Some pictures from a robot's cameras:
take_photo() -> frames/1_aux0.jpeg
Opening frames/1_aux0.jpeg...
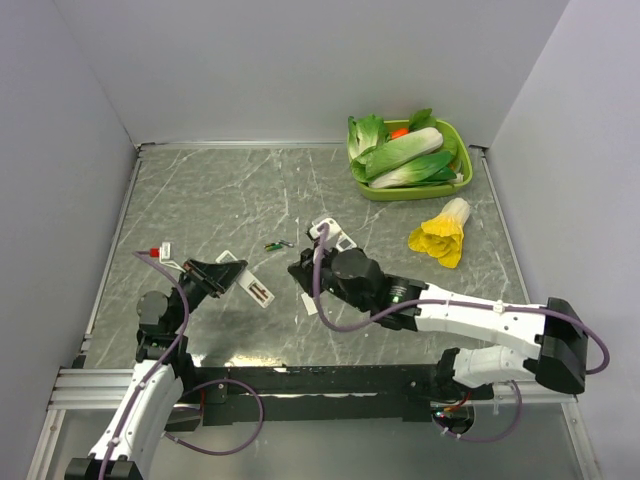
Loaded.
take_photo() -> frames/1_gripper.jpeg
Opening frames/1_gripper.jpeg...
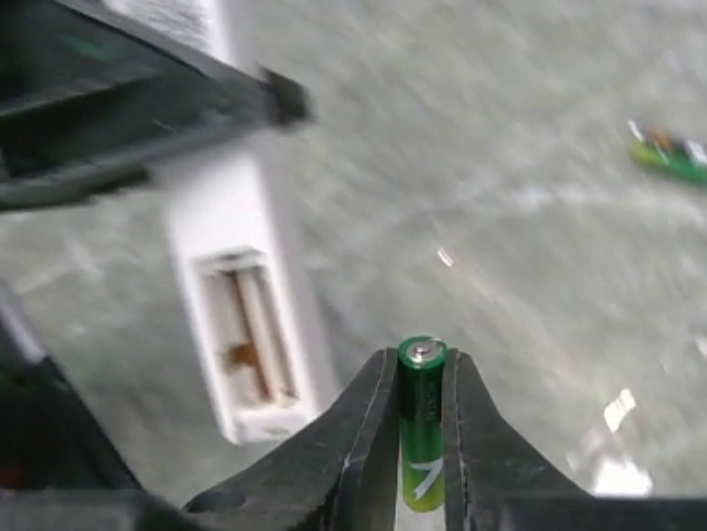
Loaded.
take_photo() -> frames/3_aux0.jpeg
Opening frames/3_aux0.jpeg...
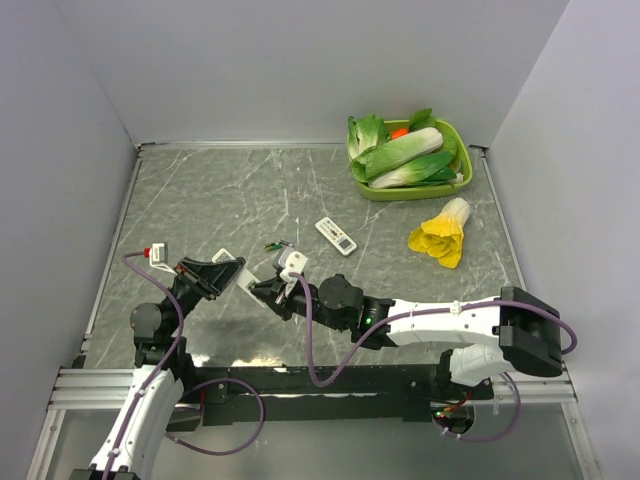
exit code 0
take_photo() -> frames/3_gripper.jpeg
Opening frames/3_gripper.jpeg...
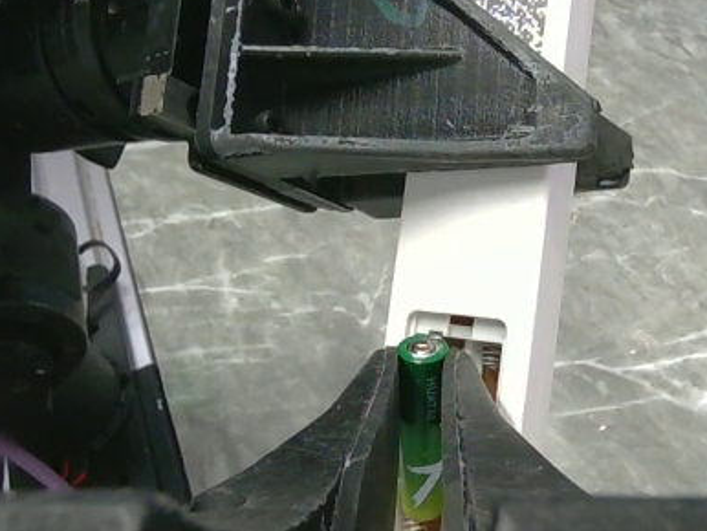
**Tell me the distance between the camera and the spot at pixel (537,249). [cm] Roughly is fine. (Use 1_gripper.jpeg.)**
38 cm

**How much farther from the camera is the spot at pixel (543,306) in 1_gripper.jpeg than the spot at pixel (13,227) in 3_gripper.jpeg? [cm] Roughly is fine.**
10 cm

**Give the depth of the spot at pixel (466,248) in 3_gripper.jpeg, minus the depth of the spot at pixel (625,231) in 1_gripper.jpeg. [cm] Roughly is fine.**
-21 cm

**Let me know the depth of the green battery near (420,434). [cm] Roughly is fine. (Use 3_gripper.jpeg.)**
14 cm

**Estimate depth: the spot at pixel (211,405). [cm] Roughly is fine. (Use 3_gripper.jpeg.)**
41 cm

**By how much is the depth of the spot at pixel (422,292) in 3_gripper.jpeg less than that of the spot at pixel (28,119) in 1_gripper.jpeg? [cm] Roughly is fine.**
6 cm

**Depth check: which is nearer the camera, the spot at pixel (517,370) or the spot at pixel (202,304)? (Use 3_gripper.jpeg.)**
the spot at pixel (517,370)

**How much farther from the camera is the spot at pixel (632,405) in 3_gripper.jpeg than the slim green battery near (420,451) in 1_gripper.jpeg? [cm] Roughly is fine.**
21 cm

